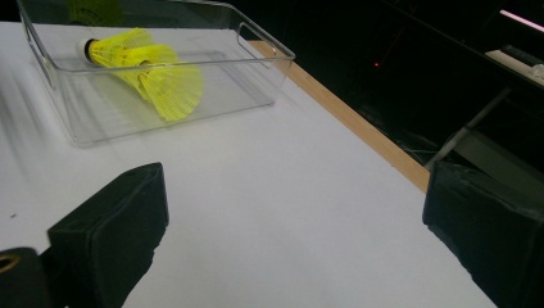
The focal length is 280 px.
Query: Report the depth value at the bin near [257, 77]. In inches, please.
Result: Roughly 13.2in from the viewpoint.
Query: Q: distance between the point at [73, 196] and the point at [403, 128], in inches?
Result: Close to 71.3in.
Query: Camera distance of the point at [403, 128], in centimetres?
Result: 172.9cm or so.
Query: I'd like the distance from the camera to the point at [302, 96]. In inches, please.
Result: Close to 17.8in.
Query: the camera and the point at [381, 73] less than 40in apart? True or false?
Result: false
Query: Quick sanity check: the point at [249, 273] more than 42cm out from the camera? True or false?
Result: false
